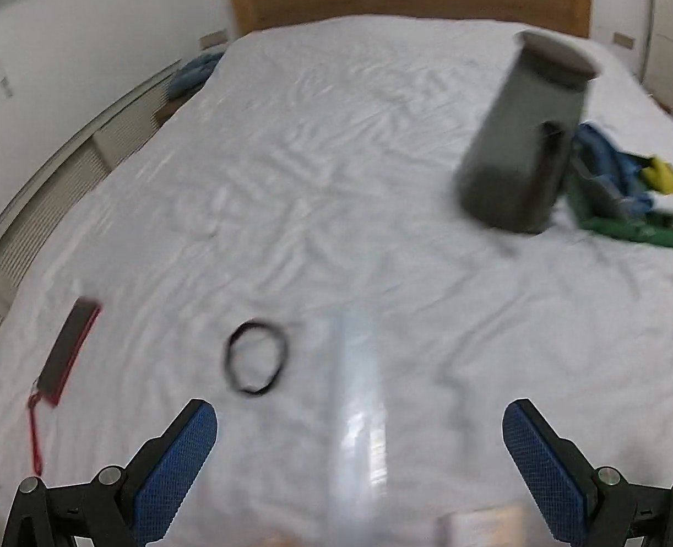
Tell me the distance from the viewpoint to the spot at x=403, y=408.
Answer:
Around 248 mm.
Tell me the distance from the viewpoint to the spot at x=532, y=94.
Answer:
Around 240 mm.
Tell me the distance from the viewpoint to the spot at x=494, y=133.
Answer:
Around 308 mm.
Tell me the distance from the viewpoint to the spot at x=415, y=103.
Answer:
Around 614 mm.
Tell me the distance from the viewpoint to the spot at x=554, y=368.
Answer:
Around 243 mm.
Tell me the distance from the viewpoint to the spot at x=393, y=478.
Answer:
Around 213 mm.
